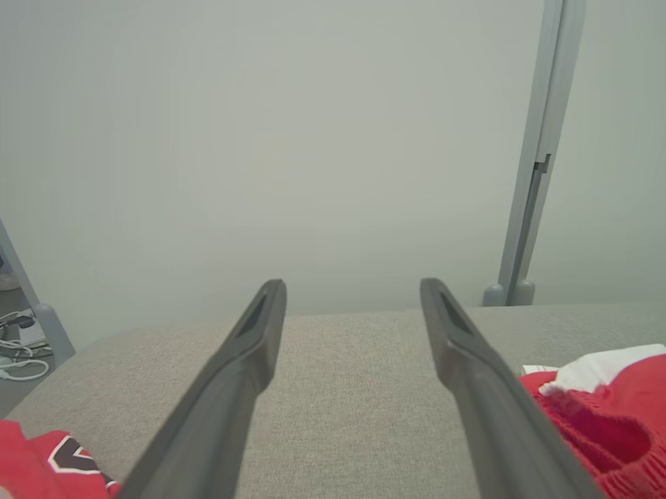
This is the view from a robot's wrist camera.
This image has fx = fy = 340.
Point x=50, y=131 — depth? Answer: 59.8 centimeters
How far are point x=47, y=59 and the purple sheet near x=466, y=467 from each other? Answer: no purple sheet in this image
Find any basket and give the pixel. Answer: not found
